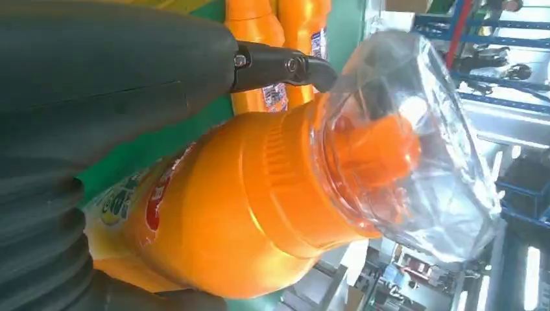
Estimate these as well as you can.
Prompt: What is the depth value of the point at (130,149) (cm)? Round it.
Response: Looks like 31 centimeters.

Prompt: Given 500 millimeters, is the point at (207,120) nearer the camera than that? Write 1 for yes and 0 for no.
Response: 1

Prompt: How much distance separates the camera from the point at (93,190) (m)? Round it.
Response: It's about 0.29 meters away.

